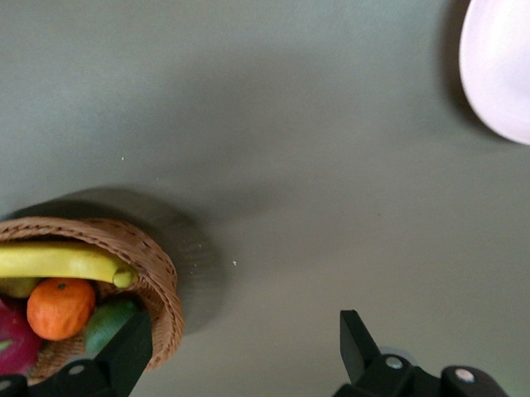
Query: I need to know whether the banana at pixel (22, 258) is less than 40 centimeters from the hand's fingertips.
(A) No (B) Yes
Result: (B) Yes
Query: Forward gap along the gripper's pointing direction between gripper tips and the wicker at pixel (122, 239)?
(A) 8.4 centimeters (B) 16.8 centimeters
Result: (B) 16.8 centimeters
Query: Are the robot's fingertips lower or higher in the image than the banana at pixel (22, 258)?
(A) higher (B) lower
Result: (B) lower
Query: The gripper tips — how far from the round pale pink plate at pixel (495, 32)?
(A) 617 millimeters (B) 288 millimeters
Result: (B) 288 millimeters
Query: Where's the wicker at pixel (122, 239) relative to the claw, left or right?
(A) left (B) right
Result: (A) left
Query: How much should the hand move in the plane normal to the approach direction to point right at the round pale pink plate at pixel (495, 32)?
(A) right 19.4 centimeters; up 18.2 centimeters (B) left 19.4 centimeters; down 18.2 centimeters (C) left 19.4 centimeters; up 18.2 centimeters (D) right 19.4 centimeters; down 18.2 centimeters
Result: (A) right 19.4 centimeters; up 18.2 centimeters
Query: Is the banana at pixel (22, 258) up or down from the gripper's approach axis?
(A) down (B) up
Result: (A) down
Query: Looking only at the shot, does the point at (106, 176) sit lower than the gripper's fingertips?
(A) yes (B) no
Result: (B) no
